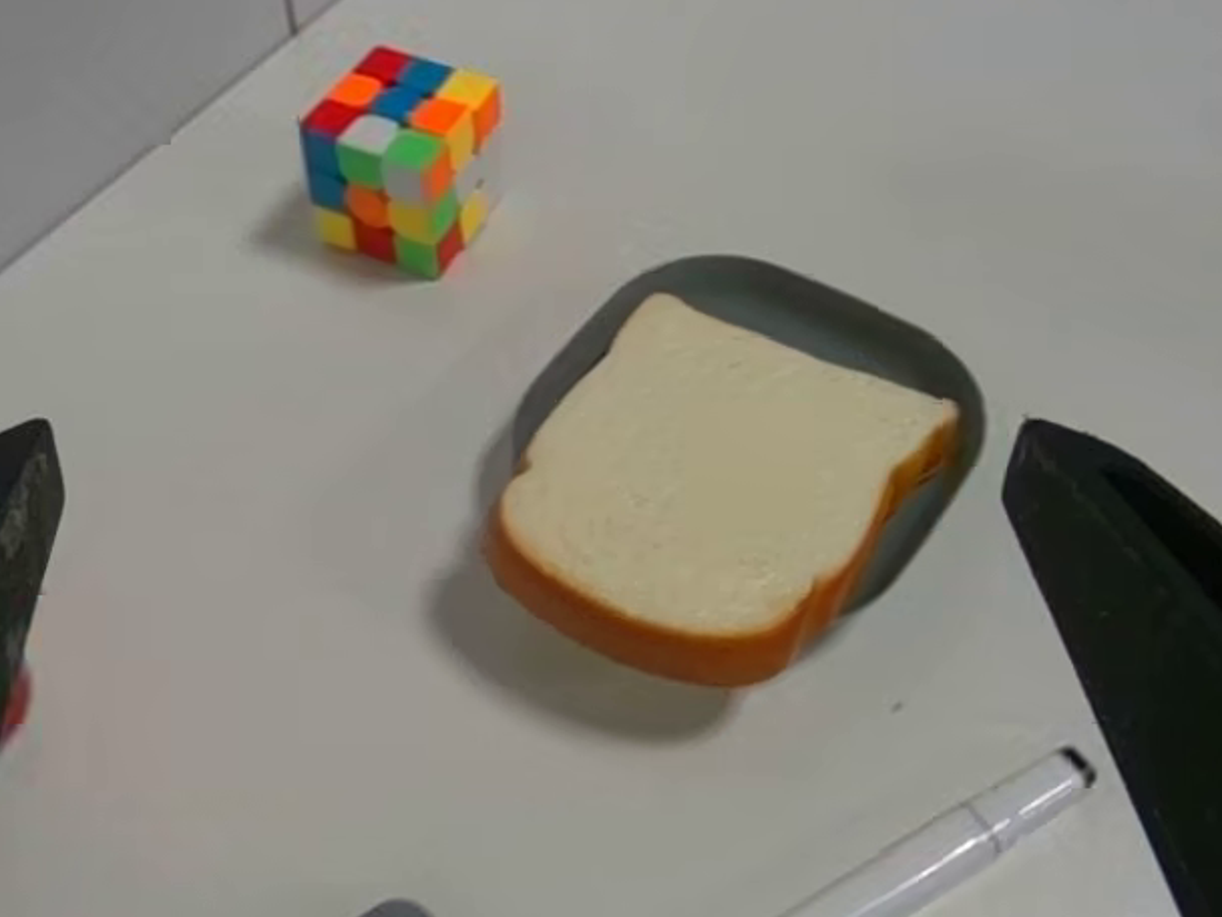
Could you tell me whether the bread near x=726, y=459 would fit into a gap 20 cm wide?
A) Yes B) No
A)
